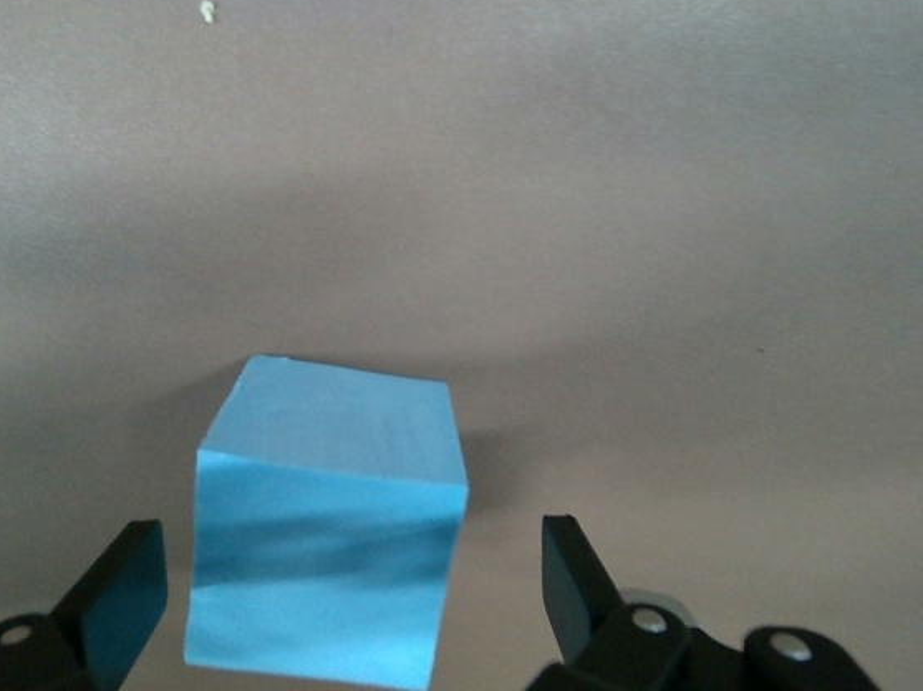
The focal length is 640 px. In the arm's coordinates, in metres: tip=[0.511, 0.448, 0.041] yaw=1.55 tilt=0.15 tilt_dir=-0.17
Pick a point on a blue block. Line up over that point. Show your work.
Blue block: at (327, 550)
Where the gripper would land: (354, 529)
Gap right in the picture ≈ -0.004 m
Gap up in the picture ≈ 0.009 m (measured parallel to the ground, though from here the point appears below the landing spot)
Picture right, in the arm's axes = (cos(yaw), sin(yaw)) = (cos(1.55), sin(1.55)) = (0.021, 1.000)
Picture up, in the arm's axes = (-sin(yaw), cos(yaw)) = (-1.000, 0.021)
Move = gap right × picture right + gap up × picture up = -0.004 × (0.021, 1.000) + 0.009 × (-1.000, 0.021) = (-0.009, -0.004) m
New position = tip + move = (0.511, 0.448) + (-0.009, -0.004) = (0.502, 0.444) m
Length of the move = √((-0.009)² + (-0.004)²) = 0.010 m
Already lined up (within 0.02 m)? 0.010 < 0.02, so yes
